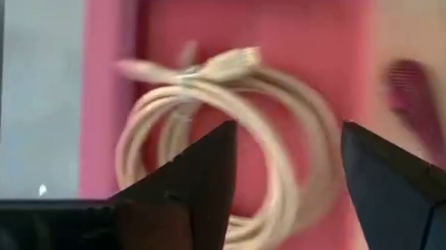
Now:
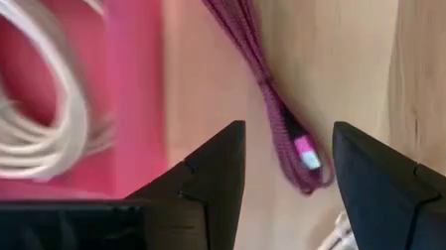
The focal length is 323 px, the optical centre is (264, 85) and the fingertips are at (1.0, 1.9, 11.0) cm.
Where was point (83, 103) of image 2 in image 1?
[295, 186]
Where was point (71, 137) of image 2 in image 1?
[276, 218]
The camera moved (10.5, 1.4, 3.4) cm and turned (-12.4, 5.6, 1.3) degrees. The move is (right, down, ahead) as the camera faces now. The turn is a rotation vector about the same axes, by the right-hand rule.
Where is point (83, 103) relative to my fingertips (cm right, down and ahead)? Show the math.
Match in image 1: (295, 186)
Lens distortion: small
Corrected for the turn = (295, 186) rotated by (12.4, -5.6, -1.3) degrees = (264, 112)
Shift in x = 264 − 83 = 181 px
Pixels from centre = 264 − 264 = 0 px
Depth = (focal length × move right − pixels from centre × move ahead) ÷ shift = (323 × 10.5 − 0 × 3.4) ÷ 181 = (3391.5 − 0) ÷ 181 = 3391.5 ÷ 181 = 18.7 cm
Right of the camera = (x − centre x) × depth ÷ focal length = (83 − 264) × 18.7 ÷ 323 = -10.5 cm
Down from the camera = (y − centre y) × depth ÷ focal length = (103 − 85) × 18.7 ÷ 323 = 1.0 cm
From the fingertips = (right, down, depth) − fingertips = (-10.5, 1.0, 18.7) − (1.0, 1.9, 11.0) = (-11.5, -0.9, 7.7) cm
Between the fingers? no
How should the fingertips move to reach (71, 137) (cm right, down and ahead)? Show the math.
Match in image 1: (276, 218)
Lens distortion: small
Corrected for the turn = (276, 218) rotated by (12.4, -5.6, -1.3) degrees = (247, 142)
Shift in x = 247 − 71 = 176 px
Pixels from centre = 247 − 264 = -17 px
Depth = (focal length × move right − pixels from centre × move ahead) ÷ shift = (323 × 10.5 − (-17) × 3.4) ÷ 176 = (3391.5 − (-57.8)) ÷ 176 = 3449.3 ÷ 176 = 19.6 cm
Right of the camera ≈ -11.9 cm
Down from the camera ≈ 3.2 cm
From the fingertips = (right, down, depth) − fingertips = (-11.9, 3.2, 19.6) − (1.0, 1.9, 11.0) = (-12.9, 1.3, 8.6) cm
Between the fingers? no
